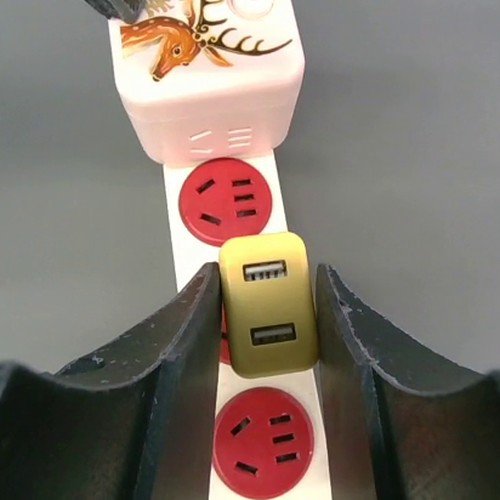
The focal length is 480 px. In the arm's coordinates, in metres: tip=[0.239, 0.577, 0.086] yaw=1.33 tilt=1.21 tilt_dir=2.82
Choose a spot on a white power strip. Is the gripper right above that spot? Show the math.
White power strip: at (191, 251)
Spot straight below the gripper: (272, 277)
Offset right in the picture ≈ -0.024 m
Offset up in the picture ≈ 0.021 m
Picture right, in the arm's axes = (cos(yaw), sin(yaw)) = (cos(1.33), sin(1.33)) = (0.238, 0.971)
Picture up, in the arm's axes = (-sin(yaw), cos(yaw)) = (-0.971, 0.238)
Move = offset right × picture right + offset up × picture up = -0.024 × (0.238, 0.971) + 0.021 × (-0.971, 0.238) = (-0.026, -0.018) m
Target = tip + move = (0.239, 0.577) + (-0.026, -0.018) = (0.213, 0.559) m
Distance to move = √((-0.026)² + (-0.018)²) = 0.032 m
Lined up (within 0.02 m)? 0.032 ≥ 0.02, so no
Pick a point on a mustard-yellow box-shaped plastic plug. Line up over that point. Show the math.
Mustard-yellow box-shaped plastic plug: at (263, 268)
Spot straight below the gripper: (272, 277)
Offset right in the picture ≈ -0.005 m
Offset up in the picture ≈ 0.000 m
Picture right, in the arm's axes = (cos(yaw), sin(yaw)) = (cos(1.33), sin(1.33)) = (0.238, 0.971)
Picture up, in the arm's axes = (-sin(yaw), cos(yaw)) = (-0.971, 0.238)
Move = offset right × picture right + offset up × picture up = -0.005 × (0.238, 0.971) + 0.000 × (-0.971, 0.238) = (-0.001, -0.005) m
Target = tip + move = (0.239, 0.577) + (-0.001, -0.005) = (0.238, 0.572) m
Distance to move = √((-0.001)² + (-0.005)²) = 0.005 m
Lined up already (within 0.02 m)? 0.005 < 0.02, so yes
